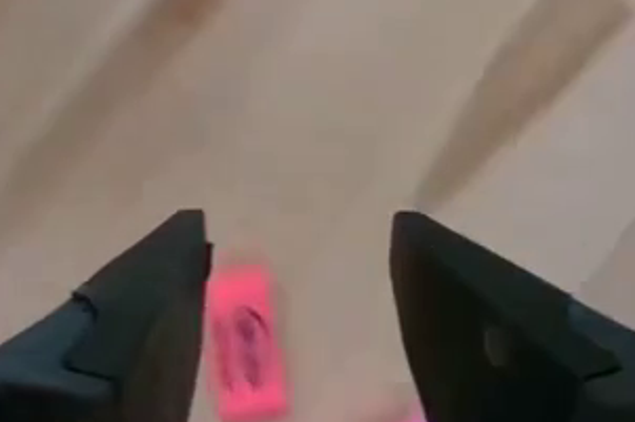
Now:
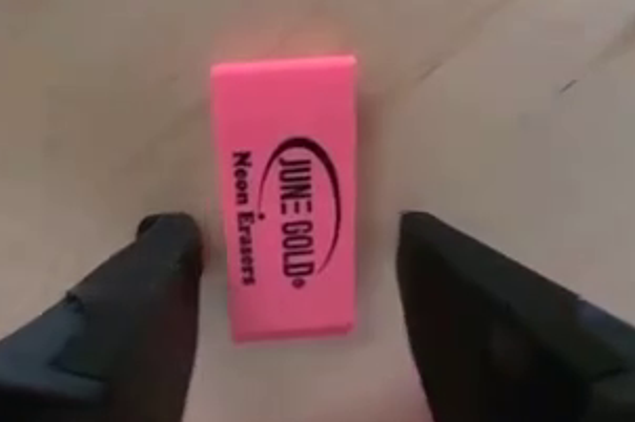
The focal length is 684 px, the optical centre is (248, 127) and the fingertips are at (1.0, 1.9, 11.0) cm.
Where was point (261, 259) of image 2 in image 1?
[233, 374]
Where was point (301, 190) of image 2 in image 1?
[249, 335]
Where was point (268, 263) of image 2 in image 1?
[237, 376]
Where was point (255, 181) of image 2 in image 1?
[225, 332]
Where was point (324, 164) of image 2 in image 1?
[259, 322]
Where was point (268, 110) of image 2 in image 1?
[229, 294]
